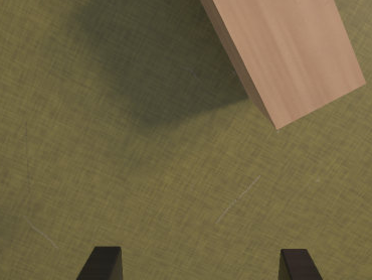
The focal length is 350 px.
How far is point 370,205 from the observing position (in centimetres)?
24.8

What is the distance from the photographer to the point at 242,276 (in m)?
0.265

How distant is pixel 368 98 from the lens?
8.76 inches

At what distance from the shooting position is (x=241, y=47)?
5.78 inches

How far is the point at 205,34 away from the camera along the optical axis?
0.685 ft

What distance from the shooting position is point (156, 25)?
0.207 m

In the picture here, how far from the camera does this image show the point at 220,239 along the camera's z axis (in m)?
0.255

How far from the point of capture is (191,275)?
264mm

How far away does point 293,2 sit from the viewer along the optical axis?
14.1cm
